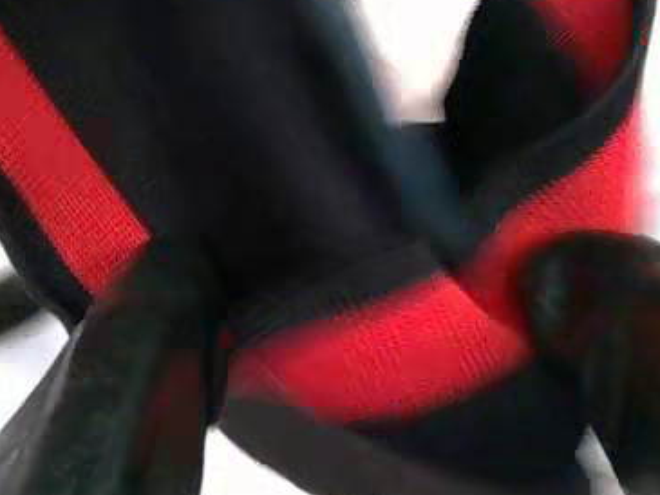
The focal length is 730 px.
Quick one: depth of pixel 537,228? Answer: 97 mm
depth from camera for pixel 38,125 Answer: 98 mm
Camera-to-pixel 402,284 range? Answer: 95 mm
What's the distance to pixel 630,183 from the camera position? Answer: 100 mm
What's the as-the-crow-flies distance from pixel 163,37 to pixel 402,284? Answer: 44 mm
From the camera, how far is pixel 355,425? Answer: 101 mm
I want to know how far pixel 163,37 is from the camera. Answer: 92 mm
